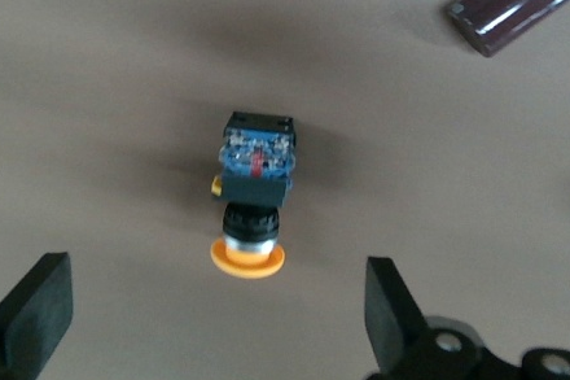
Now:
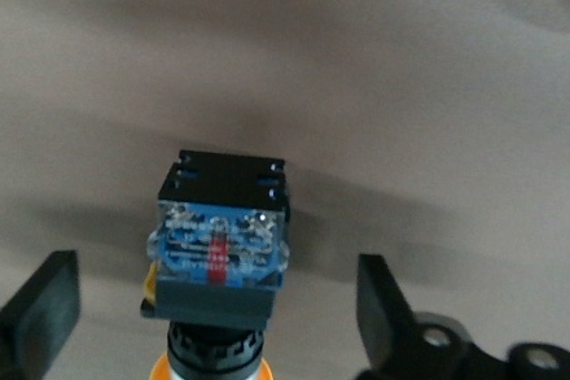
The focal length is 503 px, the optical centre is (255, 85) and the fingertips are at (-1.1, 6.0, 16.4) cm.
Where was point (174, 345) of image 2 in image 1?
[228, 221]
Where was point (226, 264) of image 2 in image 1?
[261, 166]
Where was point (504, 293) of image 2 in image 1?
[421, 202]
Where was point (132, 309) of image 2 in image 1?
[197, 214]
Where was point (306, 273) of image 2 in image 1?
[304, 188]
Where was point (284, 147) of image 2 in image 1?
[289, 110]
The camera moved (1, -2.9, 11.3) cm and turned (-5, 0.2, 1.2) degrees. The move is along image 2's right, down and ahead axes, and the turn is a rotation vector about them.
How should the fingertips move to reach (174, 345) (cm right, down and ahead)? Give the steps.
Match in image 1: (228, 221)
Lens distortion: small
Corrected for the turn = (228, 221) rotated by (5, -0.2, -1.2) degrees = (229, 175)
Disparity in y = 175 - 345 = -170 px
Pixels from centre = 175 - 85 = 90 px
Depth = (focal length × move down - pixels from centre × move ahead) / disparity = (503 × (-2.9) - 90 × 11.3) / (-170) = (-1458.7 - 1017) / (-170) = -2475.7 / (-170) = 14.6 cm
Right of the camera = (x - centre x) × depth / focal length = (174 - 255) × 14.6 / 503 = -2.4 cm
Down from the camera = (y - centre y) × depth / focal length = (345 - 85) × 14.6 / 503 = 7.5 cm
From the fingertips = (right, down, depth) - fingertips = (-2.4, 7.5, 14.6) - (-1.1, 6.0, 16.4) = (-1.3, 1.5, -1.8) cm
If I closed now, would that point be between the fingertips? maybe
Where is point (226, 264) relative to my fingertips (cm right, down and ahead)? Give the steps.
Match in image 1: (261, 166)
Lens distortion: small
Corrected for the turn = (261, 166) rotated by (5, -0.2, -1.2) degrees = (260, 121)
Disparity in y = 121 - 264 = -143 px
Pixels from centre = 121 - 85 = 36 px
Depth = (focal length × move down - pixels from centre × move ahead) / disparity = (503 × (-2.9) - 36 × 11.3) / (-143) = (-1458.7 - 406.8) / (-143) = -1865.5 / (-143) = 13.0 cm
Right of the camera = (x - centre x) × depth / focal length = (226 - 255) × 13.0 / 503 = -0.7 cm
Down from the camera = (y - centre y) × depth / focal length = (264 - 85) × 13.0 / 503 = 4.6 cm
From the fingertips = (right, down, depth) - fingertips = (-0.7, 4.6, 13.0) - (-1.1, 6.0, 16.4) = (0.4, -1.4, -3.4) cm
If I closed now, would that point be between the fingertips? maybe
